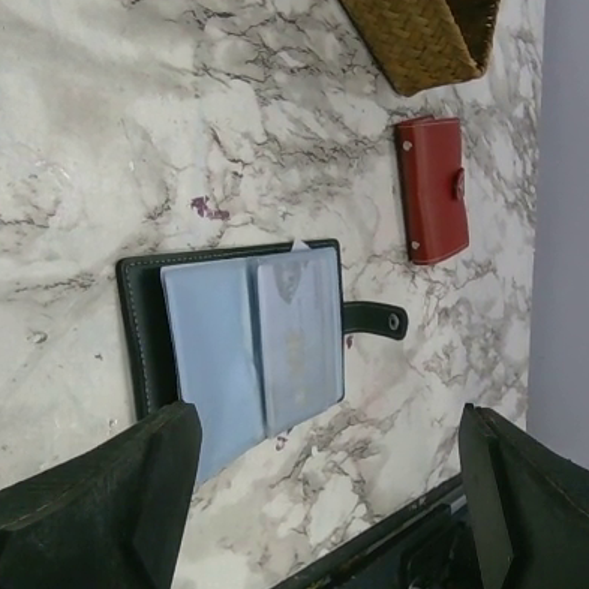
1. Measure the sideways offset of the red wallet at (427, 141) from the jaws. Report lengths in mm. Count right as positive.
61
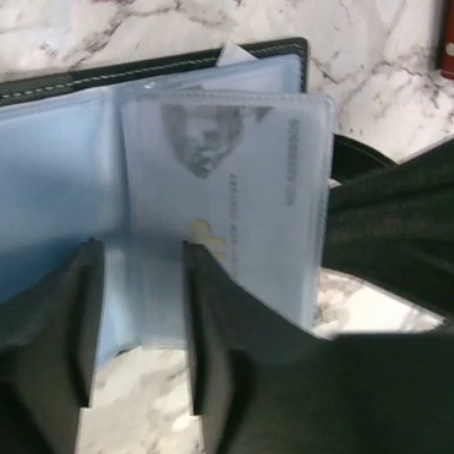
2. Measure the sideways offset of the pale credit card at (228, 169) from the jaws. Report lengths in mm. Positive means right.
24
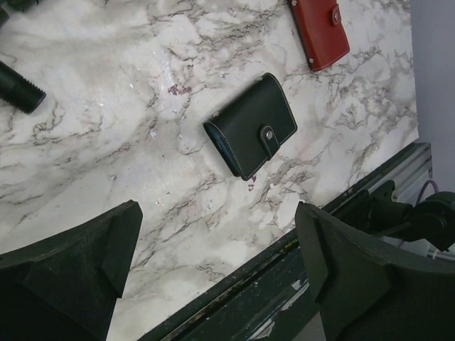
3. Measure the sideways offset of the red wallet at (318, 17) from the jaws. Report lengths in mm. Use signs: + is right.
120
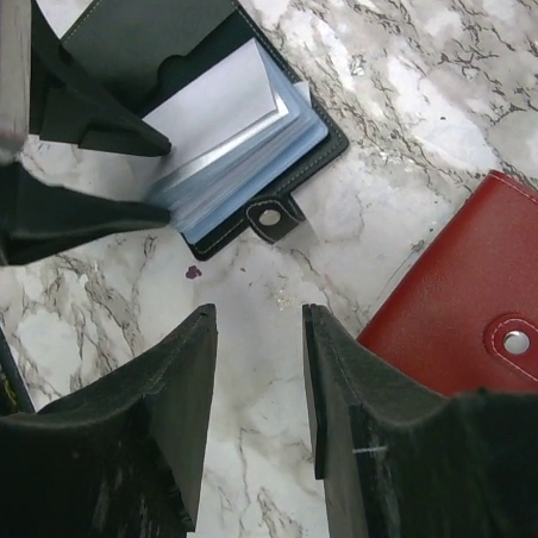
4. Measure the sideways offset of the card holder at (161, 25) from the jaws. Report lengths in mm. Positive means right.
-62
